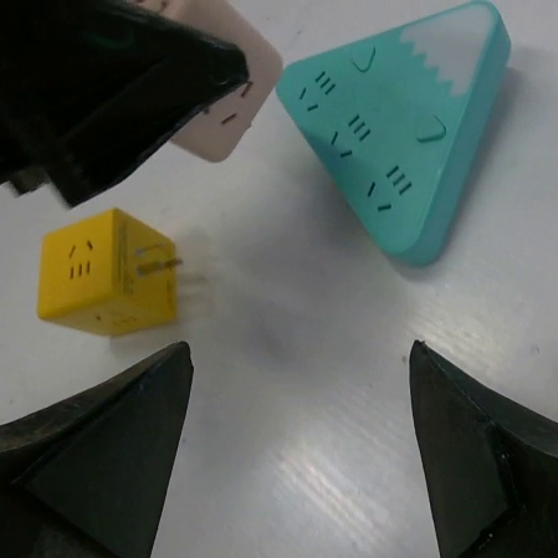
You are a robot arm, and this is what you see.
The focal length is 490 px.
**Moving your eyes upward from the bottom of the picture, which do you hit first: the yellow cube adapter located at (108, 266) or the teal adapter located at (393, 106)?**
the yellow cube adapter

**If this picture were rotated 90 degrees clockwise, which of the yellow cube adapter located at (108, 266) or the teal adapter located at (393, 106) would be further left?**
the yellow cube adapter

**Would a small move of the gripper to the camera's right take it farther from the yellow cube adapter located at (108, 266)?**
yes

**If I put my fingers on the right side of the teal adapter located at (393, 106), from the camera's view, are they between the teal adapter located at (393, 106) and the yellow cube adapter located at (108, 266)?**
no

